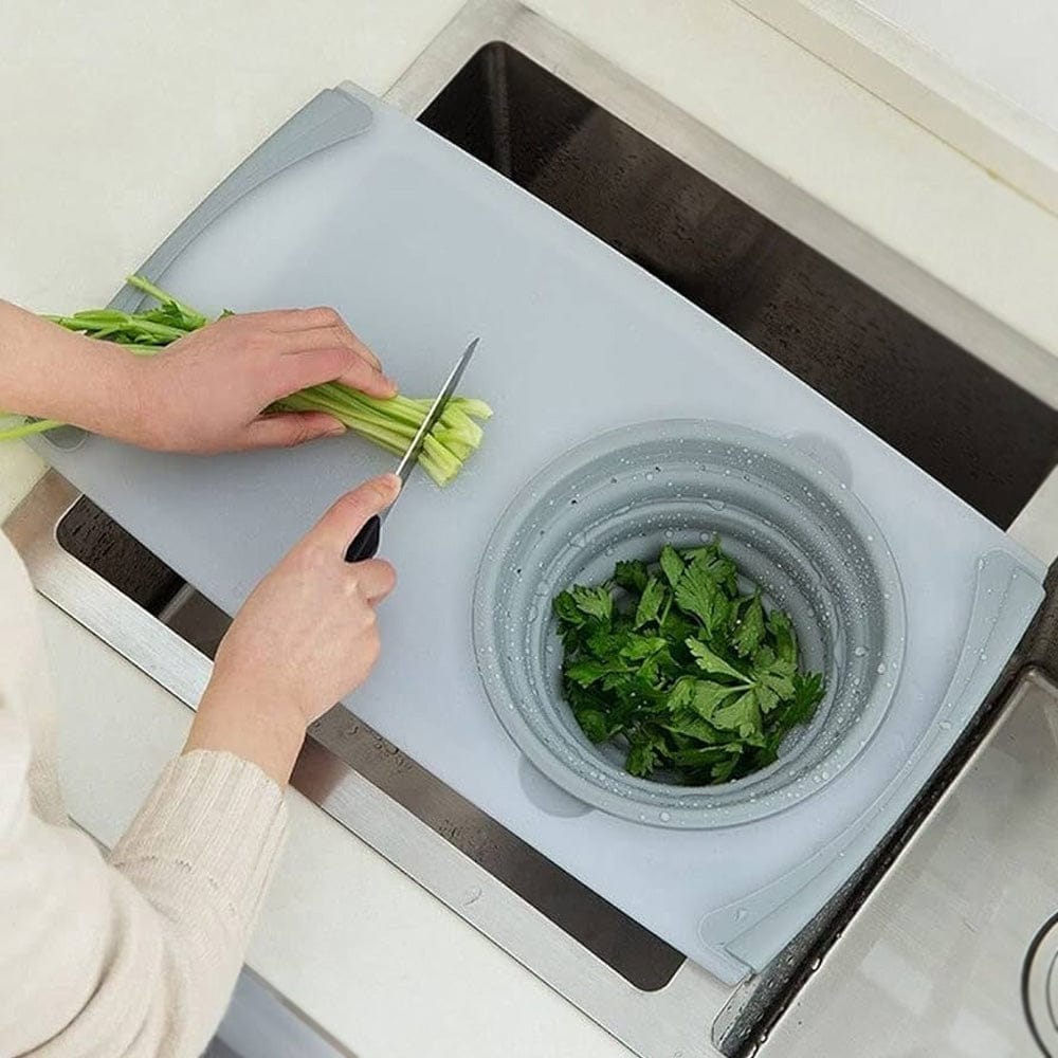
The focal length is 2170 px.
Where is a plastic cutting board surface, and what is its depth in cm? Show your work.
Location: (547, 400)
Edge pixels: (206, 200), (895, 815)
Size in the image = sqrt((895 - 206)**2 + (815 - 200)**2) = 924 px
Actual size ~ 48.6 cm
Distance = focal length * actual size / size in the image = 2170 * 48.6 / 924 = 114.1 cm
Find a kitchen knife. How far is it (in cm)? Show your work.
Location: (408, 461)
Edge pixels: (353, 561), (476, 339)
Size in the image = sqrt((476 - 353)**2 + (561 - 339)**2) = 254 px
Actual size ~ 13.0 cm
Distance = focal length * actual size / size in the image = 2170 * 13.0 / 254 = 111.1 cm
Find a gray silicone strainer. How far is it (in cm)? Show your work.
Location: (687, 511)
Edge pixels: (477, 590), (903, 609)
Size in the image = sqrt((903 - 477)**2 + (609 - 590)**2) = 426 px
Actual size ~ 22.2 cm
Distance = focal length * actual size / size in the image = 2170 * 22.2 / 426 = 113.1 cm
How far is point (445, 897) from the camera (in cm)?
108.5
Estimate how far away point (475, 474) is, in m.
1.14
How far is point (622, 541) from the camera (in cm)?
118.3
